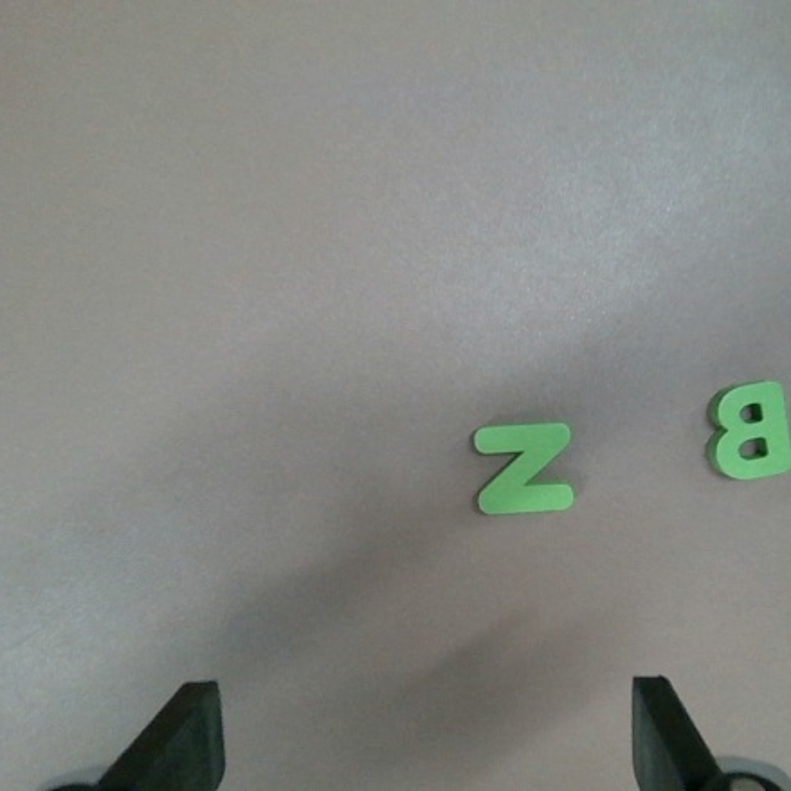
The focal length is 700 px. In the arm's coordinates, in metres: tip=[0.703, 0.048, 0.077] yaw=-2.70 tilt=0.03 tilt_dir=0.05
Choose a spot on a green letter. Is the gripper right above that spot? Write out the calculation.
Green letter: at (536, 442)
Spot straight below the gripper: (446, 584)
Gap right in the picture ~ 0.030 m
Gap up in the picture ~ 0.050 m
Picture right, in the arm's axes = (cos(yaw), sin(yaw)) = (cos(-2.70), sin(-2.70)) = (-0.904, -0.427)
Picture up, in the arm's axes = (-sin(yaw), cos(yaw)) = (0.427, -0.904)
Move = gap right * picture right + gap up * picture up = 0.030 * (-0.904, -0.427) + 0.050 * (0.427, -0.904) = (-0.006, -0.058) m
New position = tip + move = (0.703, 0.048) + (-0.006, -0.058) = (0.697, -0.010) m
Distance to move = sqrt((-0.006)**2 + (-0.058)**2) = 0.058 m
Lined up (within 0.02 m)? 0.058 >= 0.02, so no
